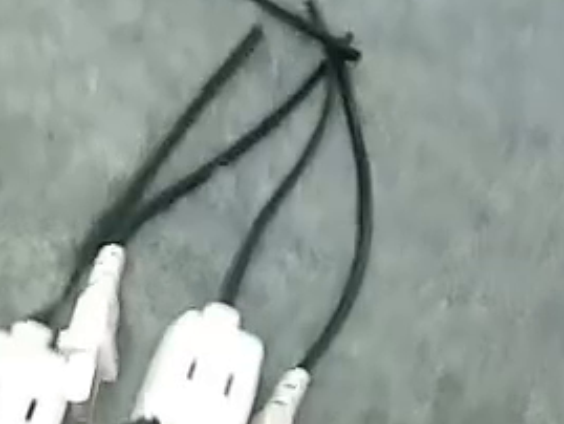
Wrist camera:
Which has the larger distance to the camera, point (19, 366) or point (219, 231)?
Of point (19, 366) and point (219, 231), the camera is farther from point (219, 231).
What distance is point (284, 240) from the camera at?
From the lens, point (284, 240) is about 12.3 inches away.
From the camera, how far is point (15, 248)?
Point (15, 248) sits 10.9 inches from the camera.
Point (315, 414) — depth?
In this image, the depth of point (315, 414) is roughly 11.6 inches.
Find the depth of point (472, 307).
The z-distance from the camera to point (472, 307) is 13.1 inches.
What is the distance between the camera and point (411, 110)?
In camera coordinates, point (411, 110) has a depth of 13.9 inches.
